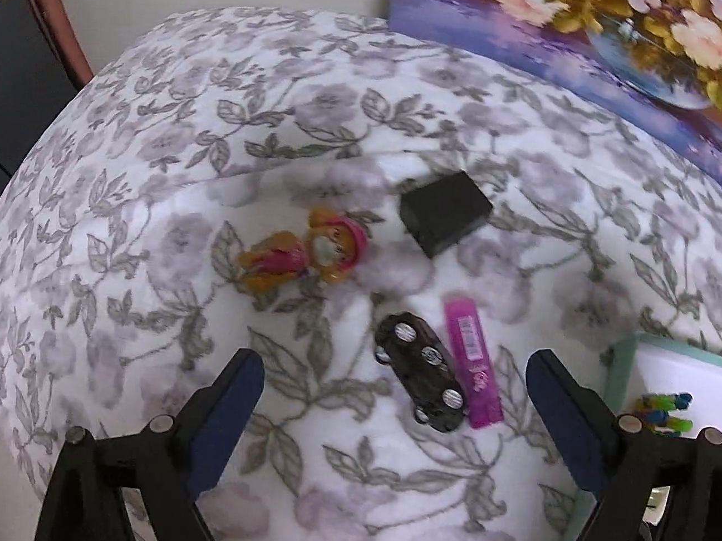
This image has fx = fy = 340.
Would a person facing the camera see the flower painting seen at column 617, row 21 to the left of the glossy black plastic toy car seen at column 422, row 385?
yes
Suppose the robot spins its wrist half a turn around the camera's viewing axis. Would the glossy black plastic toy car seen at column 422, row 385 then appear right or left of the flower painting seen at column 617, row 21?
right
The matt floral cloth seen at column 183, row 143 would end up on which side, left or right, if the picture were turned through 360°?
left
